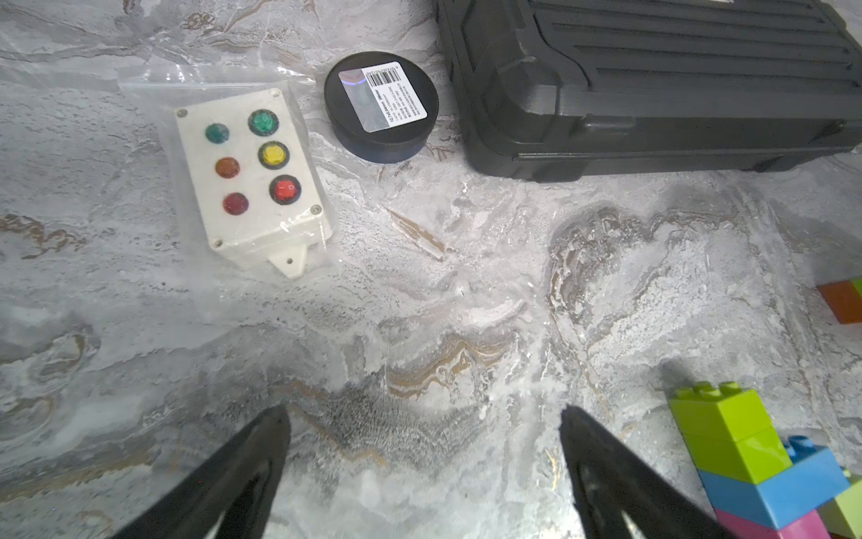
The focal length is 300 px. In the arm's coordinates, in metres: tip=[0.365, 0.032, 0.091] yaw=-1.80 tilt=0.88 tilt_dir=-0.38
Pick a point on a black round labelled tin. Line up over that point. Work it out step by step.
Black round labelled tin: pixel (372, 90)
Spot straight below the gripper: (398, 410)
Offset right in the picture: about -0.026 m
Offset up in the picture: about 0.197 m
Picture right, in the arm's axes = (cos(yaw), sin(yaw)) = (cos(-1.80), sin(-1.80)) = (-0.227, -0.974)
Picture up, in the arm's axes = (-sin(yaw), cos(yaw)) = (0.974, -0.227)
Move = offset right * picture right + offset up * picture up = -0.026 * (-0.227, -0.974) + 0.197 * (0.974, -0.227) = (0.198, -0.019) m
Target = tip + move = (0.365, 0.032) + (0.198, -0.019) = (0.563, 0.013) m
Distance to move = sqrt(0.198^2 + (-0.019)^2) = 0.199 m
Lined up before the move (within 0.02 m)? 0.199 >= 0.02, so no
